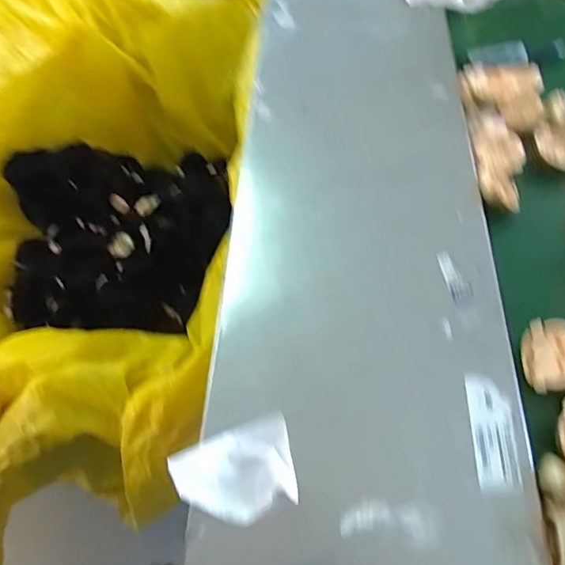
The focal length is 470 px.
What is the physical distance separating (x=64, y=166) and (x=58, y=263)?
0.515 feet

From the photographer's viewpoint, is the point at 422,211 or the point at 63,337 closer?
the point at 422,211

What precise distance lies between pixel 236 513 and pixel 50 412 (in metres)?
0.315

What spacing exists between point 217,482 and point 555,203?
1.365 feet

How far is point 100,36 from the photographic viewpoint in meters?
0.800

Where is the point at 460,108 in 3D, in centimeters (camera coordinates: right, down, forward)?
(20.0, -19.4, 51.9)

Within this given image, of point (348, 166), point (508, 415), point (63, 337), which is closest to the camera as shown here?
point (508, 415)

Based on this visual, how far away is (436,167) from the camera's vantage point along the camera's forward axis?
1.552 feet

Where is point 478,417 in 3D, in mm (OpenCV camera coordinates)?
(147, 101, 338)

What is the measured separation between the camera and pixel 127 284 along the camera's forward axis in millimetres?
718

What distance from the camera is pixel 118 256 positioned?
0.764 metres

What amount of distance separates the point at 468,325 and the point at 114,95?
0.737 metres

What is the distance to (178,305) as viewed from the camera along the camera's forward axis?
0.747 meters

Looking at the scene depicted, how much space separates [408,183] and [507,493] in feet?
0.975

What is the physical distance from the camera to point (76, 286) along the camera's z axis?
2.369 feet

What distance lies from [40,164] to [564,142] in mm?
734

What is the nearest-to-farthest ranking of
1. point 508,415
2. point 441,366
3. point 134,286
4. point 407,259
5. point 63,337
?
point 508,415, point 441,366, point 407,259, point 63,337, point 134,286

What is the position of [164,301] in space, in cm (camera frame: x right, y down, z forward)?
(-17.7, 3.0, 73.8)

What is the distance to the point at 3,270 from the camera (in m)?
0.741

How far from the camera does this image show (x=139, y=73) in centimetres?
85.1

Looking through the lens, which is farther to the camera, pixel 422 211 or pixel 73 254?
pixel 73 254

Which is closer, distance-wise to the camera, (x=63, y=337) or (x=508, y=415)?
(x=508, y=415)

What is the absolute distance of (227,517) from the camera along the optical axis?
31.0cm
